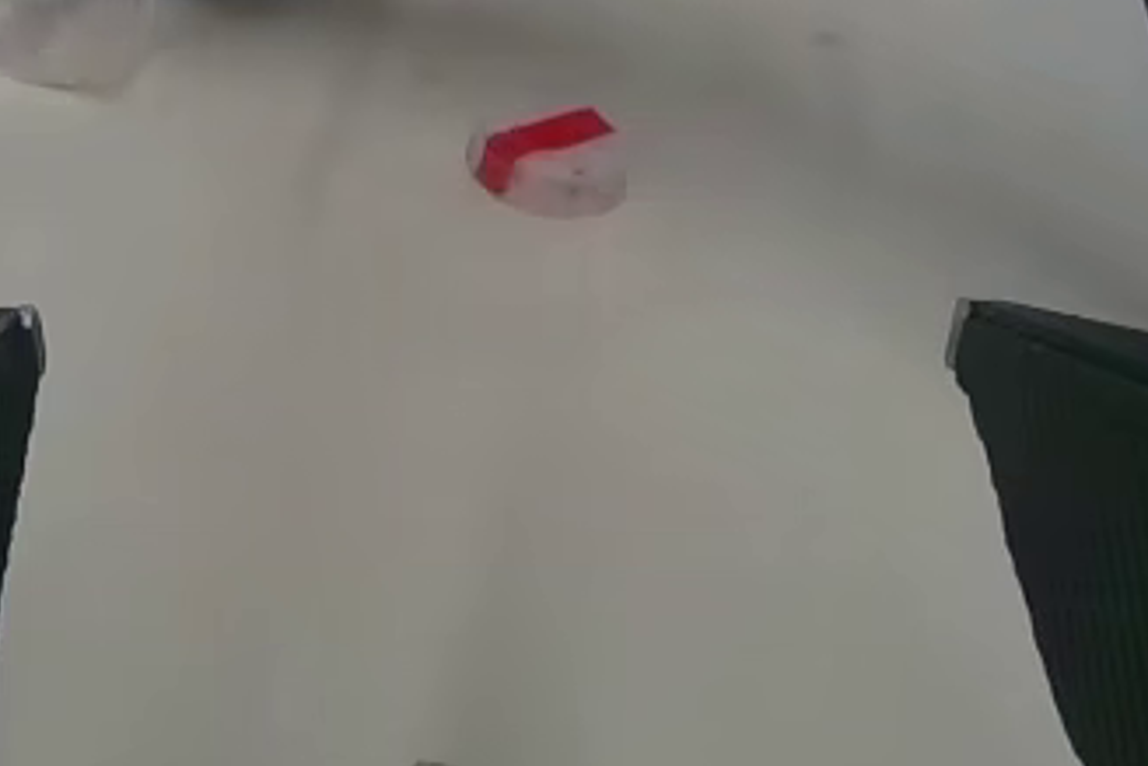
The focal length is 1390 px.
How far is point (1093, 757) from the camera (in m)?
0.08
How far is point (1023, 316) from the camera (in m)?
0.10
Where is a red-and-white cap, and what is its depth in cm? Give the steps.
Position in the image: (544, 159)
Endpoints: (536, 121), (565, 218)
Size in the image = √((565 − 536)² + (218 − 121)²) = 101 px
Real size ≈ 2.5 cm
Distance from the camera = focal length × real size / size in the image = 1390 × 2.5 / 101 = 34.4 cm
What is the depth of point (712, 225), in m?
0.33
